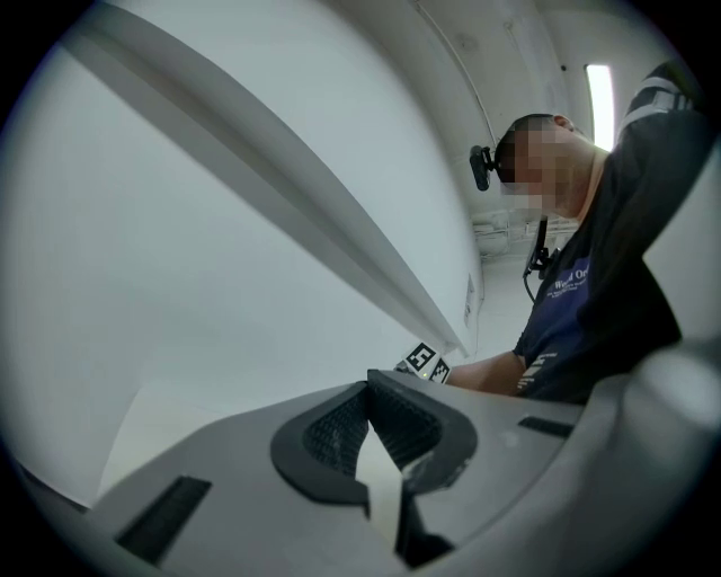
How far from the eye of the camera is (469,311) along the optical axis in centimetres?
179.3

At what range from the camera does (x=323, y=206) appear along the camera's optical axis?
55.1 centimetres

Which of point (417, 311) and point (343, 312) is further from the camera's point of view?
point (417, 311)

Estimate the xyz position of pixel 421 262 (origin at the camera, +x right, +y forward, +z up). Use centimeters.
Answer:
(27.3, 78.4, 12.3)

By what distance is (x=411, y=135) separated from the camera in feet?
2.596

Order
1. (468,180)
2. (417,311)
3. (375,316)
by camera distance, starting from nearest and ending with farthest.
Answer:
(375,316) → (417,311) → (468,180)

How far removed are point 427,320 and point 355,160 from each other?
115.5 cm

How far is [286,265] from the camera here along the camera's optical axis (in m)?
0.498

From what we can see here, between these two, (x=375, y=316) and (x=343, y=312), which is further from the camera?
(x=375, y=316)

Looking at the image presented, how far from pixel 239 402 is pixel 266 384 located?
0.322 ft

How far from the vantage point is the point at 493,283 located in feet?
7.528

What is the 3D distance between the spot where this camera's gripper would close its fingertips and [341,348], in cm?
58.4

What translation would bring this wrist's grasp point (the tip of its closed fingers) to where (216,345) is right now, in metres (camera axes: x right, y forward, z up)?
(-0.394, 0.239, -0.098)

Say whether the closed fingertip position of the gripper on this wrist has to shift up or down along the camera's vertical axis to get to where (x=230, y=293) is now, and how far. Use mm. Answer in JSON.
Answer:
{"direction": "up", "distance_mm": 38}

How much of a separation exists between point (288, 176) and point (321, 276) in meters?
0.357

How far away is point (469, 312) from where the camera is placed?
70.51 inches

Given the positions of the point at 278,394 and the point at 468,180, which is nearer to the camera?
the point at 278,394

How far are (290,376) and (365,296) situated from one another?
442 mm

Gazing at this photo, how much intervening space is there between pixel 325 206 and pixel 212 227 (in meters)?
0.354

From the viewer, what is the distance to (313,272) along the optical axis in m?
0.569

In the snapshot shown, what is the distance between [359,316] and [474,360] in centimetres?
210.2

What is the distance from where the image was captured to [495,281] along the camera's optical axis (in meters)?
2.301

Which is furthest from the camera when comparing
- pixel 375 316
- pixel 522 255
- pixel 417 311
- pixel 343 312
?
pixel 522 255

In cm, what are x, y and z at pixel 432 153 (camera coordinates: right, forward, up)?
(49.7, 102.0, 99.3)

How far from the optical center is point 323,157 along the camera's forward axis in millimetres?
381

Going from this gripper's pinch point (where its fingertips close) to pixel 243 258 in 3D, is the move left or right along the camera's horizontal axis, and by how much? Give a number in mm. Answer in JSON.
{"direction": "left", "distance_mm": 339}

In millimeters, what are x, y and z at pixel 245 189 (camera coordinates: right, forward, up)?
(-346, 391, 283)
